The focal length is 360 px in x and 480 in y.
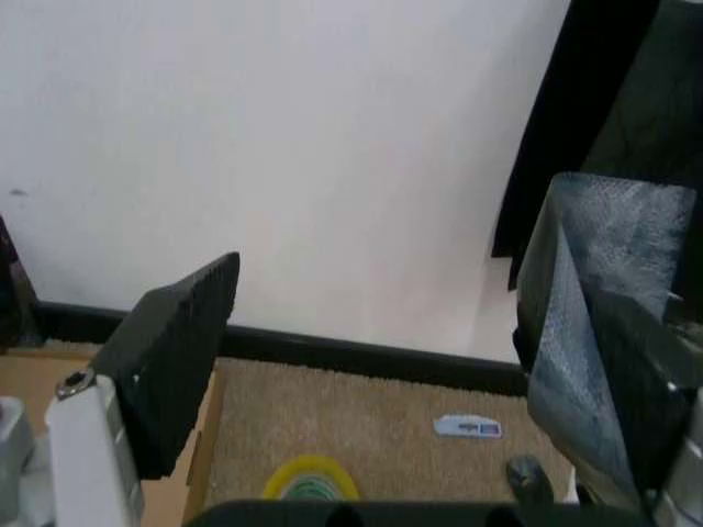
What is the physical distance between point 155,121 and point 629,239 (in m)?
0.428

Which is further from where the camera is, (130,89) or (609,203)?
(130,89)

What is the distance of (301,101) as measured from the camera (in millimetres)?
378

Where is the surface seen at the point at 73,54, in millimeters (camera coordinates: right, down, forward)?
(-281, -161, 357)

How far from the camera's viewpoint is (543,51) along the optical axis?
34.9cm

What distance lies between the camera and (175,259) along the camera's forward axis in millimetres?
483

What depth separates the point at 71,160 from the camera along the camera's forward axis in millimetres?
414

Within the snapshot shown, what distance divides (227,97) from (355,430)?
375mm

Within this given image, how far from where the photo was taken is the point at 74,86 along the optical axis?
372 mm

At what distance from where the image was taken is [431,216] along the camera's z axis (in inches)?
17.48

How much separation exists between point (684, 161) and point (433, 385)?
0.380 m

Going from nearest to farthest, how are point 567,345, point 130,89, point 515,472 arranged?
1. point 567,345
2. point 130,89
3. point 515,472

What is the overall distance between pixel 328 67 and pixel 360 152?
3.04 inches

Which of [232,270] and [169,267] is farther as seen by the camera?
[169,267]

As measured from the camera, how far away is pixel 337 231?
45.7cm

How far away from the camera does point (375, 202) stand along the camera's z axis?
1.430 ft

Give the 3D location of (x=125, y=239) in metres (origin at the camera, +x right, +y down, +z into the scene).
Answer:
(-0.296, -0.026, 0.468)

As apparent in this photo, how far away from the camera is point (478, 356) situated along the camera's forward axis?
0.569 meters

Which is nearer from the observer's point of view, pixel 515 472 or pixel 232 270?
pixel 232 270

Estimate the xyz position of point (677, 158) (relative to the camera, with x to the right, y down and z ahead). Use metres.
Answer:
(0.315, -0.078, 0.342)

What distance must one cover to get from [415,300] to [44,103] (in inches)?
18.72

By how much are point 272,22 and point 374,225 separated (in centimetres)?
20.5

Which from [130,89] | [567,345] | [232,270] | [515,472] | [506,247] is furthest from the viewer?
[515,472]
